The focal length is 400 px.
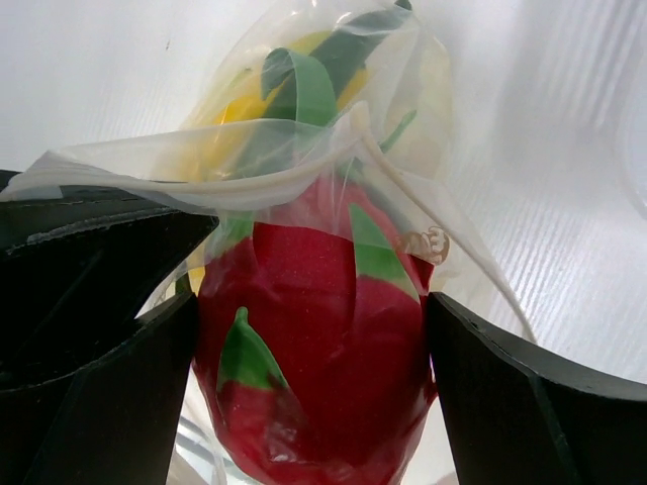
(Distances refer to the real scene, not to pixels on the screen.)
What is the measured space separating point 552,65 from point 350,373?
8.80 inches

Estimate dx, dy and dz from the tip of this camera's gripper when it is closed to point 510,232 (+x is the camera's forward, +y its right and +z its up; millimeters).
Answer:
(96, 120, 28)

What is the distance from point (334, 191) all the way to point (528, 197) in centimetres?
16.8

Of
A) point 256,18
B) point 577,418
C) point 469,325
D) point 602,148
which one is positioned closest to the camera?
point 577,418

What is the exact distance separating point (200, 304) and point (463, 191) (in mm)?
184

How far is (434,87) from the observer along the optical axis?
0.242 m

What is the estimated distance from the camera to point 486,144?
243 mm

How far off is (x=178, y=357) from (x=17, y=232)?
60 mm

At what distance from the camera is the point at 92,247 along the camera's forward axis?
0.287ft

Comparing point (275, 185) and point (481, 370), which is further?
point (275, 185)

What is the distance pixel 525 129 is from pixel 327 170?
170 millimetres

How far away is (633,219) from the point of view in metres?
0.228

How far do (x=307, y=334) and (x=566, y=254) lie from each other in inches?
7.90

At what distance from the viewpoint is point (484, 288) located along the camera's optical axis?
253 mm

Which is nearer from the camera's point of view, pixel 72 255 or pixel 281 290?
pixel 72 255

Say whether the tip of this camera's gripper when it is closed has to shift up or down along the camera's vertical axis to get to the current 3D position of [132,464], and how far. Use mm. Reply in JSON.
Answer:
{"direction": "down", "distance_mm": 31}

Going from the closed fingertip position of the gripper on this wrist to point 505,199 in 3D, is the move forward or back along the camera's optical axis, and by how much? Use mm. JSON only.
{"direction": "forward", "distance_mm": 95}

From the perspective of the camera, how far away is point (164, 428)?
10.9 centimetres

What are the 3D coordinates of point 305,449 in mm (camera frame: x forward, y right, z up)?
(107, -5, -55)

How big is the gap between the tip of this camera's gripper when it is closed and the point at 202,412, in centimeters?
22.9

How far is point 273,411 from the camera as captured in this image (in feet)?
0.351

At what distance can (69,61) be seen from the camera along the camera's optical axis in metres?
0.309

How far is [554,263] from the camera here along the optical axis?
0.241 meters

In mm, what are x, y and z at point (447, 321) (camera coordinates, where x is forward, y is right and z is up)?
(124, 39, -24)

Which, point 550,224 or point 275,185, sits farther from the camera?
point 550,224

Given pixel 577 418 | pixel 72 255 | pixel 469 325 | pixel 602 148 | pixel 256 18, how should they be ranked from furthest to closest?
pixel 256 18
pixel 602 148
pixel 469 325
pixel 72 255
pixel 577 418

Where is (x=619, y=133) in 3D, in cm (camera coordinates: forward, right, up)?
(22.4, 17.0, 6.4)
